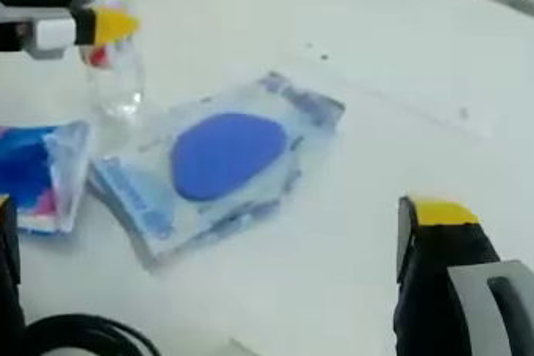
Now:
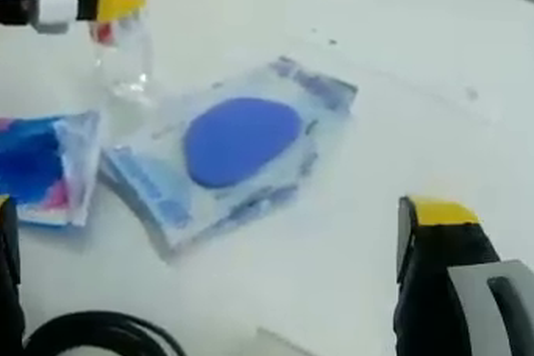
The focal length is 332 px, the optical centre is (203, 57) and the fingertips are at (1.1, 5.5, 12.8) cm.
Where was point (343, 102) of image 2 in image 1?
[329, 119]
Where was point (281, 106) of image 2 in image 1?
[268, 122]
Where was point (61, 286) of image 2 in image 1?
[48, 290]
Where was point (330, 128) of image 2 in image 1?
[315, 145]
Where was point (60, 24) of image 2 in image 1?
[56, 49]
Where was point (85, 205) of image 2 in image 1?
[72, 213]
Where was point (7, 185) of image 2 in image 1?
out of view
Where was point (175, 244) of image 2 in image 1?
[157, 254]
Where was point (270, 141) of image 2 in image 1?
[255, 156]
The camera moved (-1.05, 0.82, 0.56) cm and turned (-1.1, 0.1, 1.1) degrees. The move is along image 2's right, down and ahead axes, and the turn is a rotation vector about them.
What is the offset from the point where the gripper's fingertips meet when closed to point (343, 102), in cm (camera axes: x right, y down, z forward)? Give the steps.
Match in image 1: (329, 119)
Lens distortion: too large to triangulate
Estimated depth ≈ 28.3 cm
Right of the camera ≈ 12.8 cm
Down from the camera ≈ 4.1 cm
From the fingertips = (right, down, depth) - fingertips = (12.8, 4.1, 28.3) - (1.1, 5.5, 12.8) = (11.7, -1.4, 15.5) cm
Between the fingers? no
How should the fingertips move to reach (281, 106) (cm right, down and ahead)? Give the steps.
Match in image 1: (268, 122)
Lens distortion: small
With the camera's turn undone = (268, 122) rotated by (1.1, -0.1, -1.1) degrees = (268, 114)
Disparity in x = 268 - 281 = -13 px
Pixels from centre = 268 - 203 = 65 px
Depth = (focal length × move right - pixels from centre × move ahead) / disparity = (332 × (-1.05) - 65 × 0.56) / (-13) = (-348.6 - 36.4) / (-13) = -385 / (-13) = 29.6 cm
Right of the camera ≈ 7.1 cm
Down from the camera ≈ 4.5 cm
From the fingertips = (right, down, depth) - fingertips = (7.1, 4.5, 29.6) - (1.1, 5.5, 12.8) = (6.0, -1.0, 16.8) cm
Between the fingers? no
